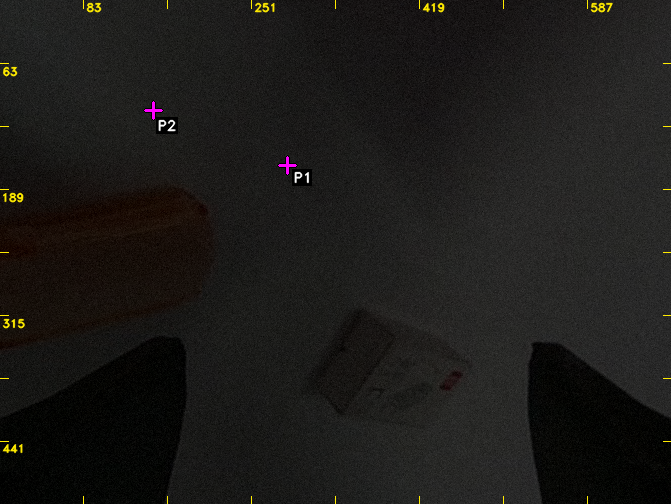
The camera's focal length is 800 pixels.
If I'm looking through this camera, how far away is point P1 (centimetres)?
19.7 cm
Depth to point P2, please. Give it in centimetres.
16.4 cm
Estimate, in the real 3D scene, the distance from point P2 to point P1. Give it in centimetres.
4.2 cm
